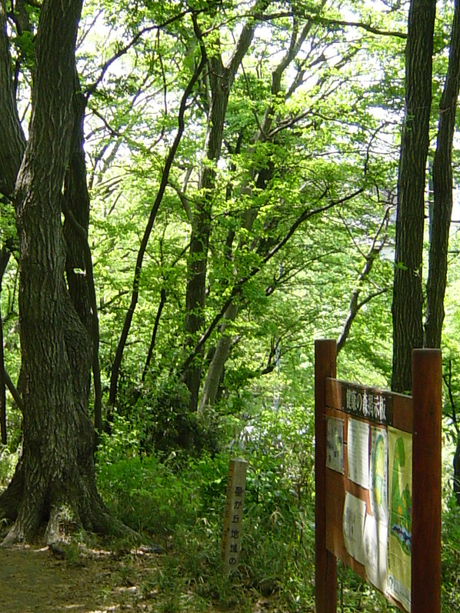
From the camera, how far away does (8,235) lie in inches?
640

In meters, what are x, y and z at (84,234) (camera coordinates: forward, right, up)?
(11.44, -1.86, 0.92)

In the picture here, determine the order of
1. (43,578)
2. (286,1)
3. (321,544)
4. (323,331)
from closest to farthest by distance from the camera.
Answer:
1. (321,544)
2. (43,578)
3. (286,1)
4. (323,331)

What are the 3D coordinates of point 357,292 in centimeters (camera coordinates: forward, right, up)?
(1605, 223, 26)

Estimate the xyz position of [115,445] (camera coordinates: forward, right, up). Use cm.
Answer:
(1177, -148, -179)

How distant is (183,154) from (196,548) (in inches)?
428

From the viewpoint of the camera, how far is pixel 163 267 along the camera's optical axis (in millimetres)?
14437

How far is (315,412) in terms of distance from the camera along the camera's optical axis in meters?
5.22

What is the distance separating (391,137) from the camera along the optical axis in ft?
50.8

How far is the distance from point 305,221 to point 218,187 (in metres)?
1.80

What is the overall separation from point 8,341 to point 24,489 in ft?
53.2

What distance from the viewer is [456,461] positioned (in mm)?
13571

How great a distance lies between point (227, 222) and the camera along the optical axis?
613 inches

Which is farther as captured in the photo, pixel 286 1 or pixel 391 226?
pixel 391 226

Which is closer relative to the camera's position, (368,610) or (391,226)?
(368,610)

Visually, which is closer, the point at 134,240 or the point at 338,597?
the point at 338,597

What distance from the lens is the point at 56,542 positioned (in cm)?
819

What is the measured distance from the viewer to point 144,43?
13.3m

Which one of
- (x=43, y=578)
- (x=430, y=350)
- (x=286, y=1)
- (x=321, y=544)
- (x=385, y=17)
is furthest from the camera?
(x=385, y=17)

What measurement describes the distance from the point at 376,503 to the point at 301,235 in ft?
50.2

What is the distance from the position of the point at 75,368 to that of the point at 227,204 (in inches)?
243

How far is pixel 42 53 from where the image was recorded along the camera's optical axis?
8586mm

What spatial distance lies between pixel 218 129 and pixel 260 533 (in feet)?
35.1
